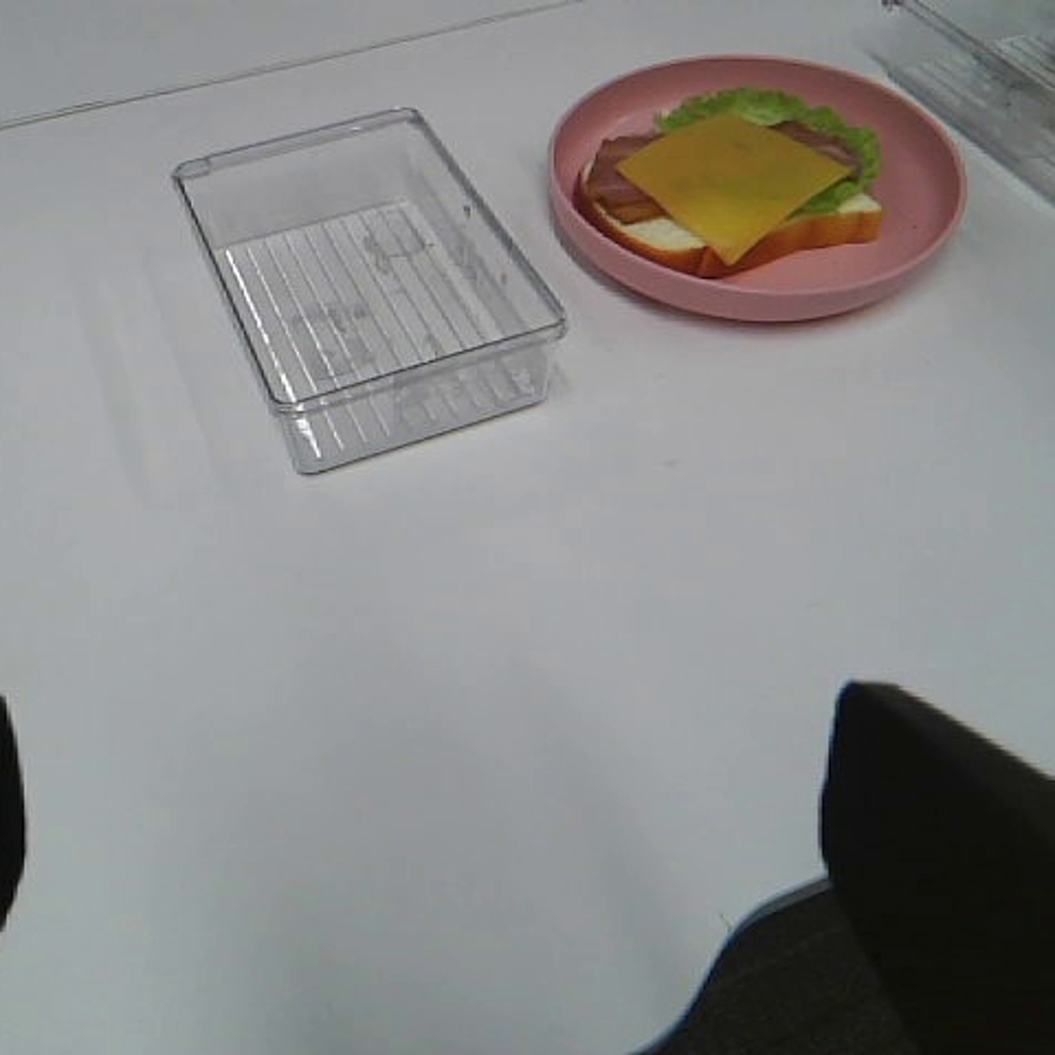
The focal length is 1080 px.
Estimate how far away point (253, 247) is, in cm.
58.3
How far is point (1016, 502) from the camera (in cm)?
45.3
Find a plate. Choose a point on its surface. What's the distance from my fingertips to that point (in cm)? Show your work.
Where the fingertips would meet: at (419, 764), depth ≈ 12.1 cm
Plate: at (919, 185), depth ≈ 57.0 cm
Forward = object depth − fingertip depth = 57.0 − 12.1 = 44.9 cm
Right of the fingertips ≈ 26.0 cm
Down from the fingertips ≈ -18.5 cm
Total distance = √(forward² + right² + down²) = √(44.9² + 26.0² + (-18.5)²) = 55.1 cm
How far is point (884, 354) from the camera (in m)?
0.513
